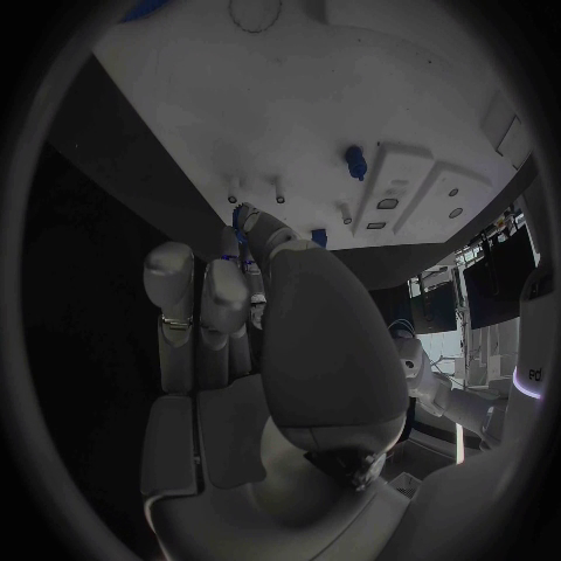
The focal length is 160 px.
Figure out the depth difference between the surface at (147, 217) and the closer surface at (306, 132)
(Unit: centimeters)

6.6 cm

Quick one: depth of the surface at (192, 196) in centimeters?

13.8 cm

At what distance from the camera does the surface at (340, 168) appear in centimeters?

11.4 cm

